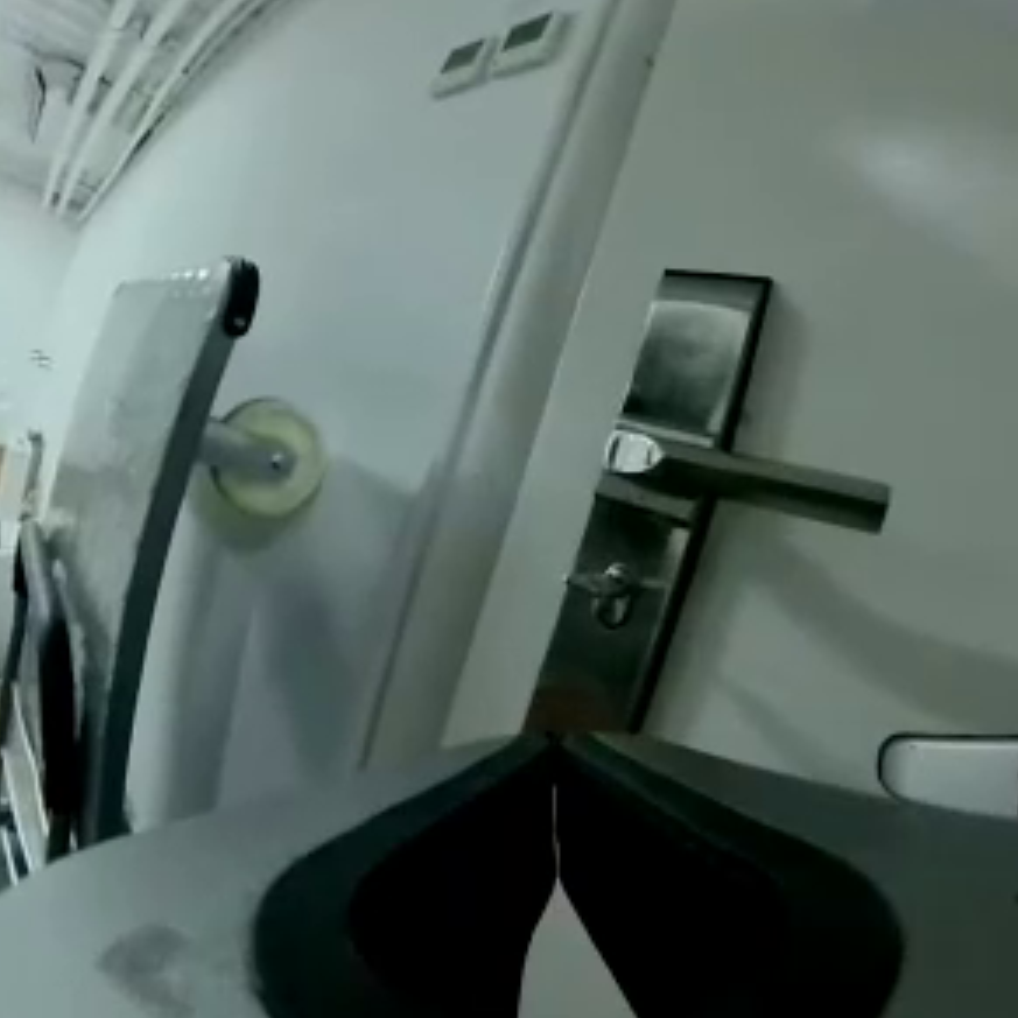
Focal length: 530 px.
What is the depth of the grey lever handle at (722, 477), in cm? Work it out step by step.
Real span: about 12.0 cm
Edge pixels: (605, 452), (882, 513)
Span in the image = sqrt((882 - 605)^2 + (513 - 452)^2) = 284 px
Depth = focal length * real span / span in the image = 530 * 12.0 / 284 = 22.4 cm
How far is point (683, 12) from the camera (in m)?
0.357
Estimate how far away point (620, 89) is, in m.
0.405
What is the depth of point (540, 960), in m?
0.284
